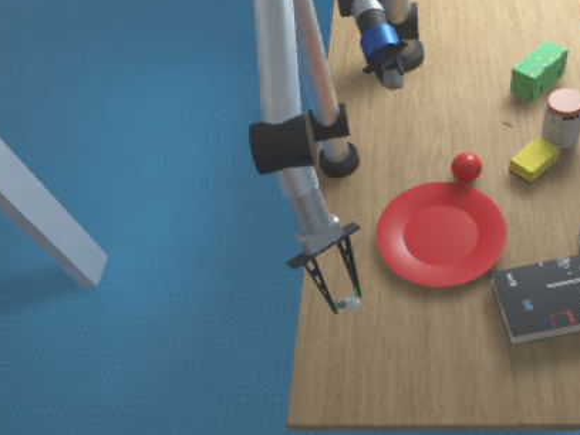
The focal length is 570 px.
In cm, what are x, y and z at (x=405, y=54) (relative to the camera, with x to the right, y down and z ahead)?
(30.1, -42.1, 145.3)

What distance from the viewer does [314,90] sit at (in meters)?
1.106

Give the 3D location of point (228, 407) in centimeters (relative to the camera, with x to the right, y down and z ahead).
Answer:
(-19.6, 61.2, 183.9)

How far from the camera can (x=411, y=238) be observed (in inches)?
45.11

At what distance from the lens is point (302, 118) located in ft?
2.480

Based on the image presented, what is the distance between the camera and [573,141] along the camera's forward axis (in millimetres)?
1173

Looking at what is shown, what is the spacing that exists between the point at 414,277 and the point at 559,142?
0.453 meters

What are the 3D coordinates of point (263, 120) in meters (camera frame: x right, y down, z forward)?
(-0.034, -0.131, 0.777)

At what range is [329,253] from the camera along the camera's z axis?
1.179m

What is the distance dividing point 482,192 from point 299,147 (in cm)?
56.6

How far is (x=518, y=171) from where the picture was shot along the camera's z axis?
3.813 feet

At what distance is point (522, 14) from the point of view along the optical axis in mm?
1502

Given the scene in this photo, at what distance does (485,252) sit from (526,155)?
9.76 inches

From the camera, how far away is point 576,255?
993 millimetres

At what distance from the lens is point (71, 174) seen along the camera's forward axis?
9.004ft
